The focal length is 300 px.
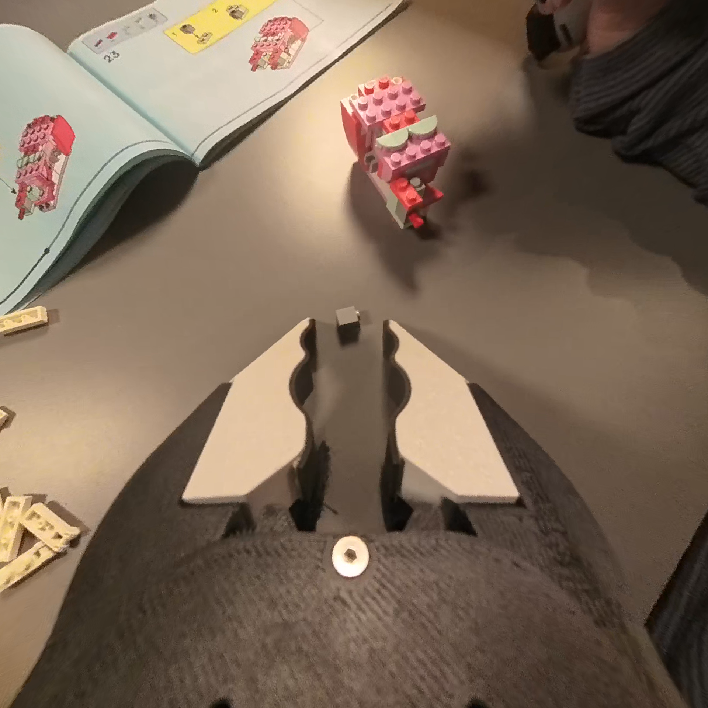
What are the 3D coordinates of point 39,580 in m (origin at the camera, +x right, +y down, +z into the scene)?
(-0.131, 0.094, 0.123)

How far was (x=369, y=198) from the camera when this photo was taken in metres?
0.173

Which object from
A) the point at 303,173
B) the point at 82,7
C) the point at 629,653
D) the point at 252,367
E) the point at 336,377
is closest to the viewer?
the point at 629,653

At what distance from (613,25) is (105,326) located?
0.953 ft

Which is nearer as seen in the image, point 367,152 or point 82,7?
point 367,152

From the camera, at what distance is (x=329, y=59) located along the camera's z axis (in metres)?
0.196

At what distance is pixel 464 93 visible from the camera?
19.4 centimetres

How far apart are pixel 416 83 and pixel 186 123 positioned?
0.483ft

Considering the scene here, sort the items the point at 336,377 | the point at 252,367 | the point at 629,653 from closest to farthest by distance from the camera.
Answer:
the point at 629,653 → the point at 252,367 → the point at 336,377

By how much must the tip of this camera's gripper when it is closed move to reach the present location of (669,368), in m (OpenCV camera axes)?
(0.162, 0.023, 0.001)

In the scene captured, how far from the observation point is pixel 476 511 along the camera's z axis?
61 mm

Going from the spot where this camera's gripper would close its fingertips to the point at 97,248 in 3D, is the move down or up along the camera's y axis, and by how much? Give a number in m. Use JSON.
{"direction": "up", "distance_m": 0.042}

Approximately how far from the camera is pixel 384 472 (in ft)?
0.452

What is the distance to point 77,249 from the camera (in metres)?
0.155

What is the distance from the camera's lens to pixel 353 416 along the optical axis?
144mm

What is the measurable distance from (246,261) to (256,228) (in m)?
0.021

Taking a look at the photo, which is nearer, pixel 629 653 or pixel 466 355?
pixel 629 653

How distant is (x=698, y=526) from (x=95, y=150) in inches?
13.29

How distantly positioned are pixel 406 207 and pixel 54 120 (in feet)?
0.600

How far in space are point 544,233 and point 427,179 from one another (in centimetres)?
7.6

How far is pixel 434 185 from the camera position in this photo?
0.578ft

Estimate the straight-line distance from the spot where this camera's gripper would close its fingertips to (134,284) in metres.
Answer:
0.117

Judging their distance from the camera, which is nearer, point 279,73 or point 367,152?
point 367,152

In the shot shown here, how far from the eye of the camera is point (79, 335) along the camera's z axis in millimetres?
149

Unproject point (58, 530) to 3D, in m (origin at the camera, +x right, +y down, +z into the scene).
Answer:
(-0.123, 0.073, 0.124)

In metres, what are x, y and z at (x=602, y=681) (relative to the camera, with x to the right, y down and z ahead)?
(0.032, 0.042, 0.038)

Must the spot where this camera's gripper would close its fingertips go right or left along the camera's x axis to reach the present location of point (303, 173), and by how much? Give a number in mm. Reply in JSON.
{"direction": "left", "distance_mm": 30}
